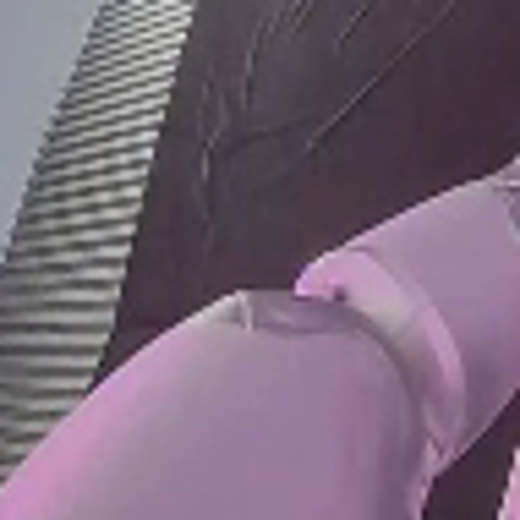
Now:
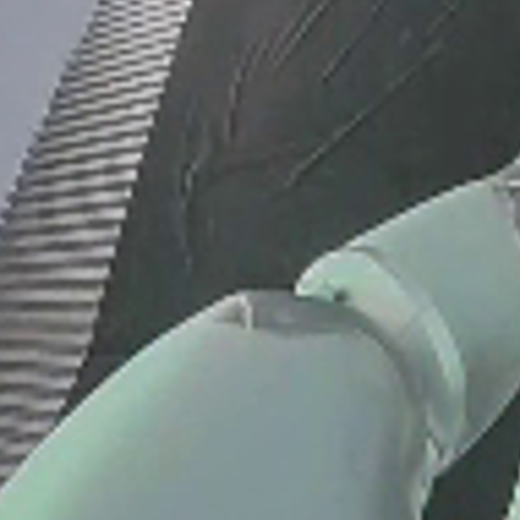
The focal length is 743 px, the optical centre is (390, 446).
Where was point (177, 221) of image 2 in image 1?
[198, 193]
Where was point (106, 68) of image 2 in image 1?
[121, 48]
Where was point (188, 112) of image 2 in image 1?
[205, 84]
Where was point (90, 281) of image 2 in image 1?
[112, 259]
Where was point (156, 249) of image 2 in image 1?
[177, 222]
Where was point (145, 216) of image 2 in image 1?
[164, 191]
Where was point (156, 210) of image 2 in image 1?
[175, 184]
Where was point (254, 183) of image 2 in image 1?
[274, 150]
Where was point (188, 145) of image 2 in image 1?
[206, 117]
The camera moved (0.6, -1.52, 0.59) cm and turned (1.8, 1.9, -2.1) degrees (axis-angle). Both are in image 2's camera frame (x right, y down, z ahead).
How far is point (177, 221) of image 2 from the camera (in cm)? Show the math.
Same point in image 1: (198, 193)
Lens distortion: too large to triangulate
Depth by eye ~ 111.9 cm
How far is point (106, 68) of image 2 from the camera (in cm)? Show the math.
Same point in image 1: (121, 48)
Lens distortion: too large to triangulate
Depth by eye ~ 147.5 cm
